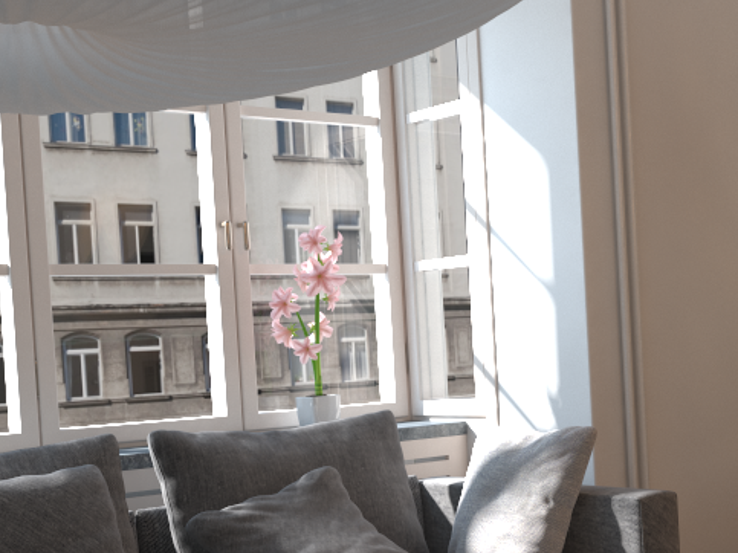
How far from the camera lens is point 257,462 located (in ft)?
12.5

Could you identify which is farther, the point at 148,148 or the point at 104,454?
the point at 148,148

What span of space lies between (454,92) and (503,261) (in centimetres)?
4856

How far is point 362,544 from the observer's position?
3.59 meters

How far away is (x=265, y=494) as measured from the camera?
377cm

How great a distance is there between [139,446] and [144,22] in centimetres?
289

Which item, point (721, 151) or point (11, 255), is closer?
point (11, 255)

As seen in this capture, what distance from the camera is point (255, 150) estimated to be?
2134 inches

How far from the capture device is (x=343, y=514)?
3.73 metres

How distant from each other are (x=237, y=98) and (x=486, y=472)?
6.36ft

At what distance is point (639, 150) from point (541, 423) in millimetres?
944

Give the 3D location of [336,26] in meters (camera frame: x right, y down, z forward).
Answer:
(-0.04, -0.30, 1.66)

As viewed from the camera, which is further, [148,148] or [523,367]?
[148,148]

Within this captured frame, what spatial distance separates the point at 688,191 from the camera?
14.8 feet

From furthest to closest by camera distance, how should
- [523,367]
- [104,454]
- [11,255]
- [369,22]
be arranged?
[523,367] → [11,255] → [104,454] → [369,22]

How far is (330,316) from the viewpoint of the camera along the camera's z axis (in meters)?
53.7

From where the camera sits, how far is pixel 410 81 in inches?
718

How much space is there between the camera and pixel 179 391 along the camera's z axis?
52.9 m

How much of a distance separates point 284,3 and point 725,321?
332cm

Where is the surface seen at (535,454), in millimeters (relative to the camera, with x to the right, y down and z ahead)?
(458, 489, 3679)

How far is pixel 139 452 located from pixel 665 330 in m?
1.72

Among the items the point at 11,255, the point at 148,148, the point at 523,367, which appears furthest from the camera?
the point at 148,148

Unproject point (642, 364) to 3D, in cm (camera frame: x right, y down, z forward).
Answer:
(88, 28, 427)
